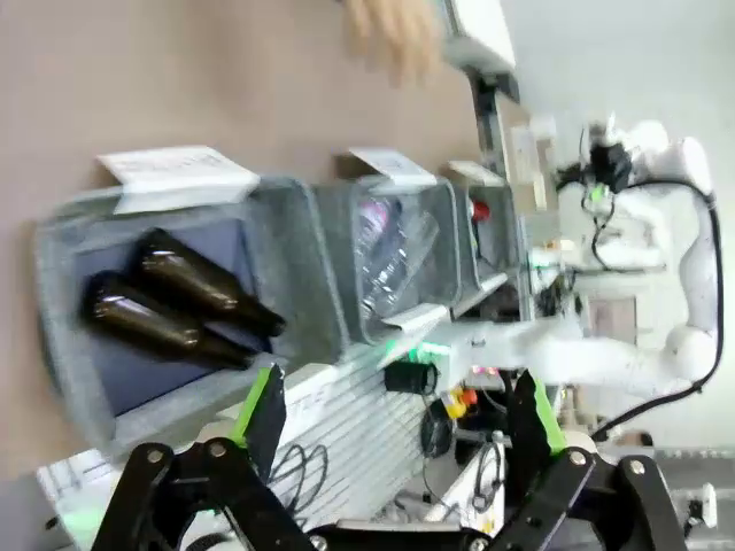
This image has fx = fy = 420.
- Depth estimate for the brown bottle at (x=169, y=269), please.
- 36.3 cm
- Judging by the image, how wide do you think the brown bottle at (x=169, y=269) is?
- 5.4 cm
